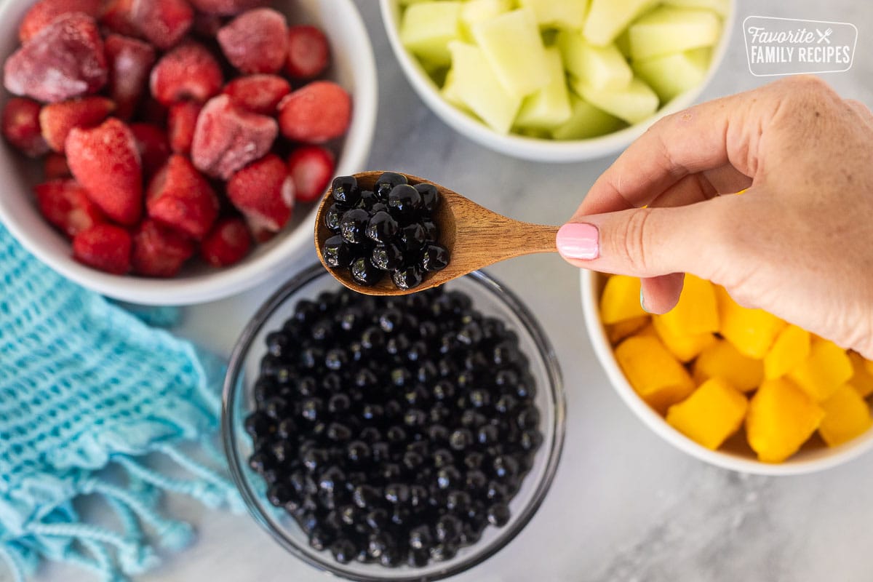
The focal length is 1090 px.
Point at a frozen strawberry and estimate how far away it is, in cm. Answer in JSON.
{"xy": [108, 169], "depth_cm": 41.3}
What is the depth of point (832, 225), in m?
0.317
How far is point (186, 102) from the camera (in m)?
0.432
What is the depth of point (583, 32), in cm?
41.7
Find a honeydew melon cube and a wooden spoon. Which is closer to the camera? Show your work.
Honeydew melon cube: pixel (480, 87), depth ≈ 41.6 cm
Wooden spoon: pixel (455, 235), depth ≈ 35.8 cm
Depths: 35.8 < 41.6
Answer: wooden spoon
